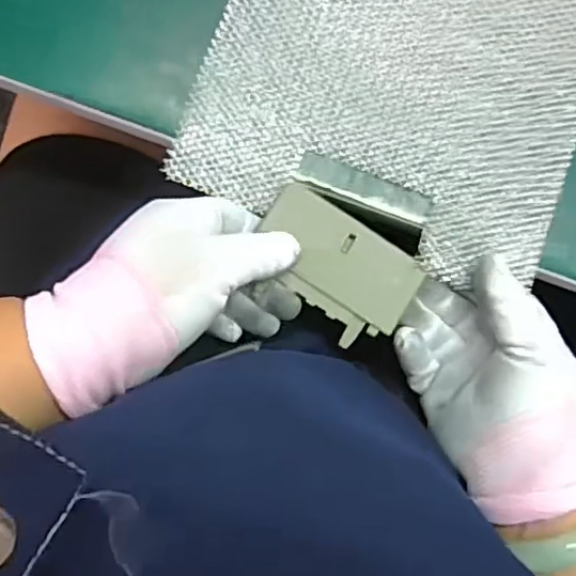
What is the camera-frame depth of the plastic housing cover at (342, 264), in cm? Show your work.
Edges: (262, 221), (402, 316)
Real size across the view ≈ 8.7 cm
Size in pixels = √((402 − 262)² + (316 − 221)²) = 169 px
Focal length ≈ 680 px
Distance from the camera = focal length × real size ÷ size in pixels = 680 × 8.7 ÷ 169 = 35.0 cm
